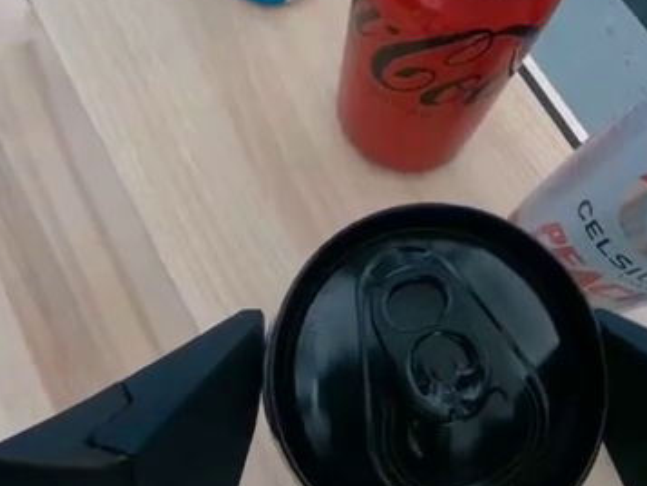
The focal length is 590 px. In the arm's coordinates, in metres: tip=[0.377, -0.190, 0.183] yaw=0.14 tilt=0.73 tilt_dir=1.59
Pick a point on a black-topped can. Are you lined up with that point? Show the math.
Black-topped can: pixel (435, 379)
Where the gripper would land if lowered straight down: (428, 329)
Offset right in the picture ≈ -0.003 m
Offset up in the picture ≈ -0.011 m
Picture right, in the arm's axes = (cos(yaw), sin(yaw)) = (cos(0.14), sin(0.14)) = (0.990, 0.140)
Picture up, in the arm's axes = (-sin(yaw), cos(yaw)) = (-0.140, 0.990)
Move = offset right * picture right + offset up * picture up = -0.003 * (0.990, 0.140) + (-0.011) * (-0.140, 0.990) = (-0.001, -0.011) m
Goal = tip + move = (0.377, -0.190) + (-0.001, -0.011) = (0.376, -0.201) m
Length of the move = sqrt((-0.001)^2 + (-0.011)^2) = 0.011 m
Lined up (within 0.02 m)? 0.011 < 0.02, so yes
